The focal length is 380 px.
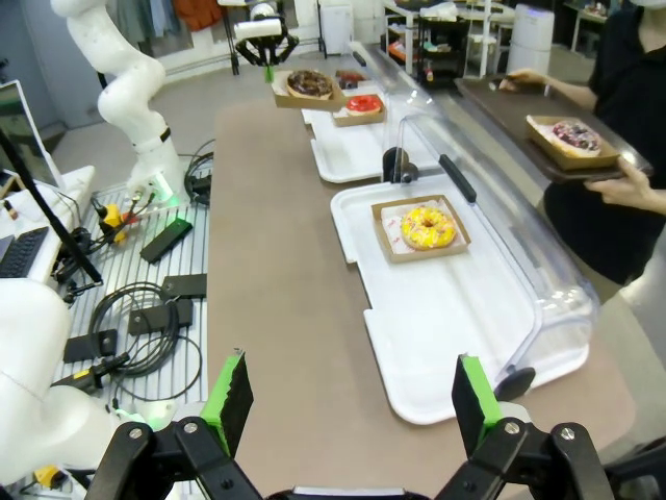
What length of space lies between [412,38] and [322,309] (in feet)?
10.51

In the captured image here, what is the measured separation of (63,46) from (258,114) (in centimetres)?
350.4

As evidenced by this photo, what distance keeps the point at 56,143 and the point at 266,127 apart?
12.487 feet

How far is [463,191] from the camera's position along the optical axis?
432 millimetres

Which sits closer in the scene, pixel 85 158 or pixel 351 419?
pixel 351 419

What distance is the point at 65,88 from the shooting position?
3020mm

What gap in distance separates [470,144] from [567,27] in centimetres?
472.4

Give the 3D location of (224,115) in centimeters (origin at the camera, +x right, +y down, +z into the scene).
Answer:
(-34.0, -44.1, 107.6)

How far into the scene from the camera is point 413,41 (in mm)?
2944

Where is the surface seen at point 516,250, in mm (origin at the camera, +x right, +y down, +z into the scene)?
(194, -8, 370)

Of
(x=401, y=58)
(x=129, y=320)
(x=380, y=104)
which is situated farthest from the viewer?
(x=401, y=58)

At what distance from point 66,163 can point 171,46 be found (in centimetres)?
174.8

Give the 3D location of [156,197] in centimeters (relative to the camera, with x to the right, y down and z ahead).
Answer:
(-51.5, -17.5, 100.1)

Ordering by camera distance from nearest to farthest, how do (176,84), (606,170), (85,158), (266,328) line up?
(606,170), (266,328), (85,158), (176,84)

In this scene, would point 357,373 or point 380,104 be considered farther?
point 380,104

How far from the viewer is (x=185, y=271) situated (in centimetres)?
84.8

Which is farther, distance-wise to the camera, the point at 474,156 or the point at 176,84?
the point at 176,84

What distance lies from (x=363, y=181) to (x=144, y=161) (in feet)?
2.04

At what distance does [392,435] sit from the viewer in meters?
0.43

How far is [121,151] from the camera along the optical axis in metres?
2.79

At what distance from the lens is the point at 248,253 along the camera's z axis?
663 mm

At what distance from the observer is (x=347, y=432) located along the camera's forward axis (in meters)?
0.44

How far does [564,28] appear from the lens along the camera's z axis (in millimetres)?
3393
